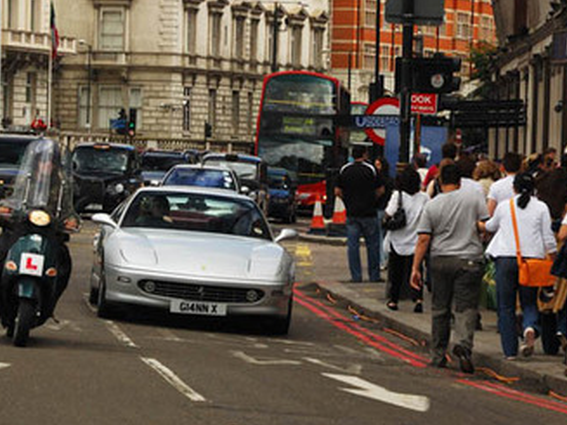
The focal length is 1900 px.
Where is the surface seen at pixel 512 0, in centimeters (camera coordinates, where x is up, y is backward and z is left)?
(688, -6227, -744)

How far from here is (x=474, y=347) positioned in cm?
1862

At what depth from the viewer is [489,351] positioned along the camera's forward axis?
59.7 ft

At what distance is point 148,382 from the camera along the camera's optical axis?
13990 millimetres

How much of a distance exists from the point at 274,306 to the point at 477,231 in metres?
2.77

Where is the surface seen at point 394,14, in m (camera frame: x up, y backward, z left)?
(2.54, -24.58, -1.43)

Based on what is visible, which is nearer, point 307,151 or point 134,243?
point 134,243

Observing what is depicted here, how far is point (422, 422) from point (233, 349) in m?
4.78

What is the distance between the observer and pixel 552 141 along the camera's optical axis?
49.8 metres

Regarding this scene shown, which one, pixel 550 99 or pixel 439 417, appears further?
pixel 550 99

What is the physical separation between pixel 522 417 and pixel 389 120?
61.6ft

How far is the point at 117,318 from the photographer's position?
19.8 metres

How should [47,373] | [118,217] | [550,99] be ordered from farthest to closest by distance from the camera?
[550,99] → [118,217] → [47,373]

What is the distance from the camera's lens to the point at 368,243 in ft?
89.2

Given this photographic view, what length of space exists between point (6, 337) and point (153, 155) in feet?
133

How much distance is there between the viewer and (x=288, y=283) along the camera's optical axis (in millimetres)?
19473

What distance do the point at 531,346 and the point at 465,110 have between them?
1969cm

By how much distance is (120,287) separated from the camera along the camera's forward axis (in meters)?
19.0

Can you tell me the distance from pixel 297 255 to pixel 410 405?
21548 mm

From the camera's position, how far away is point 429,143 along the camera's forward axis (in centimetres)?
5298

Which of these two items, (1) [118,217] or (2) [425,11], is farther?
(2) [425,11]

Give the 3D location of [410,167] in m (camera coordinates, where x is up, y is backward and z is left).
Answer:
(0.56, -23.76, -1.58)

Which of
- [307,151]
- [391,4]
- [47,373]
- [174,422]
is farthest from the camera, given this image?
[307,151]
